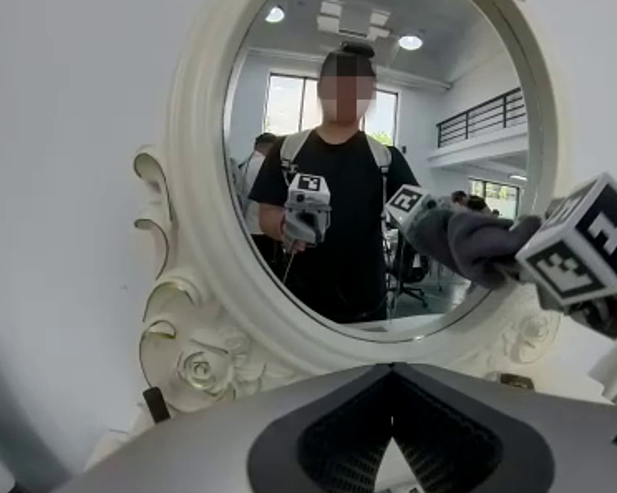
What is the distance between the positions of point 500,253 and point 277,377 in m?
0.299

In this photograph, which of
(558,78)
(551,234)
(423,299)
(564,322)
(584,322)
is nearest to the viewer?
(551,234)

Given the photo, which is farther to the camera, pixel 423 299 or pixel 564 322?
pixel 423 299

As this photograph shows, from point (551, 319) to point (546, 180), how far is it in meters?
0.259

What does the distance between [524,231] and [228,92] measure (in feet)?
1.204

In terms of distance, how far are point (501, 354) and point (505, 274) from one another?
7.74 inches

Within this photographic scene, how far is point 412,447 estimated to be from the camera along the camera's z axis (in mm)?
82

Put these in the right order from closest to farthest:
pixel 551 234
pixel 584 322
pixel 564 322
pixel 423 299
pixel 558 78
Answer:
pixel 551 234, pixel 584 322, pixel 558 78, pixel 564 322, pixel 423 299

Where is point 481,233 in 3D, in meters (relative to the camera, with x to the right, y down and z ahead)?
(0.187, -0.015, 0.228)

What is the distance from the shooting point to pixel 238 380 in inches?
11.39

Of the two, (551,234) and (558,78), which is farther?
(558,78)

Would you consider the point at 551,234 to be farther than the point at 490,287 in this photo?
No

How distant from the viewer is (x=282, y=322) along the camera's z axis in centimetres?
27.1

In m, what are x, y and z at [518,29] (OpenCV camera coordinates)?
(0.293, -0.354, 0.222)

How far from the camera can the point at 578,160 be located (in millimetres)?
245

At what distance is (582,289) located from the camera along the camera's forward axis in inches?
4.26

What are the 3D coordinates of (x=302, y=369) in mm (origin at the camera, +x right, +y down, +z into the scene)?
(-12, 144, 286)

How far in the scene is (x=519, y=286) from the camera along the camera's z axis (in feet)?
0.930

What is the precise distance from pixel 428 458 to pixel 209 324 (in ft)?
0.830

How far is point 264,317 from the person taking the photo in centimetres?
26.8

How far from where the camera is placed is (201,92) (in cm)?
22.6

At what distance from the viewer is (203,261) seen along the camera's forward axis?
0.839 ft

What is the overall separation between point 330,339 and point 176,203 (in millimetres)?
219
